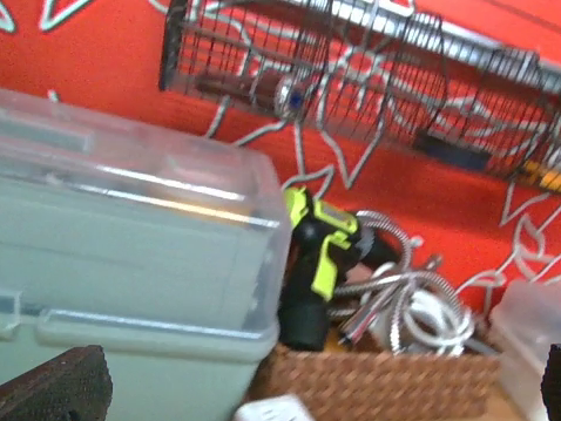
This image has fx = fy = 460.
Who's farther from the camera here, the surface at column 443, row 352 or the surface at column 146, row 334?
the surface at column 443, row 352

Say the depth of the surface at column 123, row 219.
about 31.8 centimeters

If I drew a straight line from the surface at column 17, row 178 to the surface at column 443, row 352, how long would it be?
about 42.1 centimeters

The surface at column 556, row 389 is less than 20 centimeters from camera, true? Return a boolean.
true

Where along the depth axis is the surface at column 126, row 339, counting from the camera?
about 33.3 centimeters

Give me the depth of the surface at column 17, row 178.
about 30.1 centimeters

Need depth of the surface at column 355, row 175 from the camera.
about 57.8 centimeters

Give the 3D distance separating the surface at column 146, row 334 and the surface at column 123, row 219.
about 8.5 centimeters

